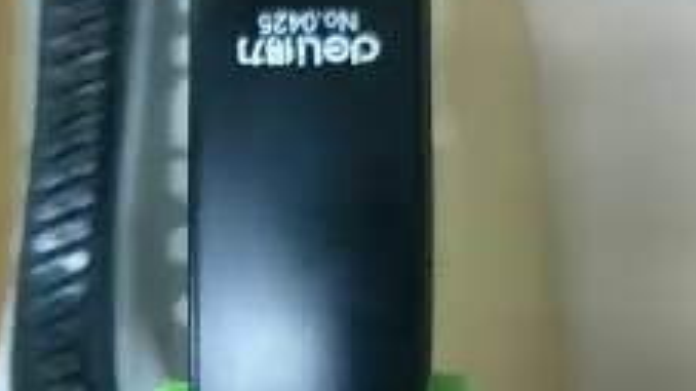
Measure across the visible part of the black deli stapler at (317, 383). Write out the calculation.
True size ≈ 2.5 cm
Edges: (189, 383), (426, 383)
Apparent size = 426 - 189 = 237 px
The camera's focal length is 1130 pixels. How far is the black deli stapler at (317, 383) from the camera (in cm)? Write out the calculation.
Distance from the camera = focal length · true size / apparent size = 1130 · 2.5 / 237 = 11.9 cm
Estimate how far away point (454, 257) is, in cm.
24.0
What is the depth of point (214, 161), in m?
0.120
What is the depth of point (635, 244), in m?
0.297
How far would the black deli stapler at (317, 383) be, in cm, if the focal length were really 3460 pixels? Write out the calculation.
Distance from the camera = focal length · true size / apparent size = 3460 · 2.5 / 237 = 36.5 cm
